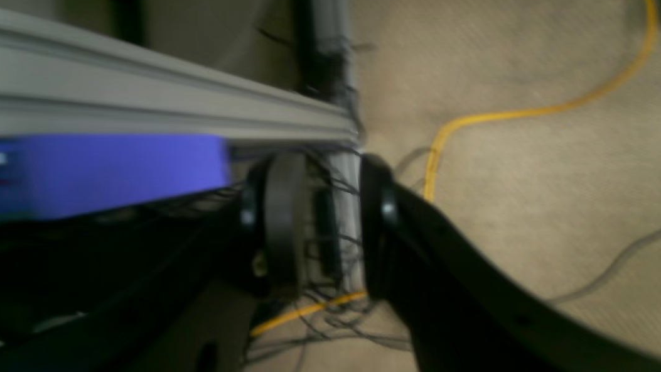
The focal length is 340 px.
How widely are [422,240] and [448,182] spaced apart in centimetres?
69.1

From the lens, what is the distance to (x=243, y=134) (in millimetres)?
315

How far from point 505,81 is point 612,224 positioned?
1.116 ft

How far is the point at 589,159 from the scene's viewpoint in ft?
2.132

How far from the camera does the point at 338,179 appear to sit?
69.1 cm

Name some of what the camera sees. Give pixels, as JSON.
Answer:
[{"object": "yellow cable", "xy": [530, 112]}, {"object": "blue block", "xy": [90, 171]}]

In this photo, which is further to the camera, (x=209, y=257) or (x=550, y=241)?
(x=550, y=241)

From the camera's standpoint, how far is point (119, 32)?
0.878 meters

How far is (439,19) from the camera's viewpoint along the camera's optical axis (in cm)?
70.3

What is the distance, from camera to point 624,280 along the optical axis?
25.47 inches

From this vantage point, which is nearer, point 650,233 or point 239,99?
point 239,99

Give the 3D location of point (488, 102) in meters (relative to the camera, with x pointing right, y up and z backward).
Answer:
(0.315, 0.166, -0.692)

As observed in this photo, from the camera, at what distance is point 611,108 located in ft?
2.076

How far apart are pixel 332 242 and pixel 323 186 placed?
11.2 centimetres

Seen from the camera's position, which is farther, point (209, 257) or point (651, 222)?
point (651, 222)

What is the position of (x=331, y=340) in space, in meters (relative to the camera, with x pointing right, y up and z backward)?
(0.001, -0.355, -0.779)

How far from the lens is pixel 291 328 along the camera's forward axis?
808mm

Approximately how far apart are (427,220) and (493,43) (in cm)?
72.3
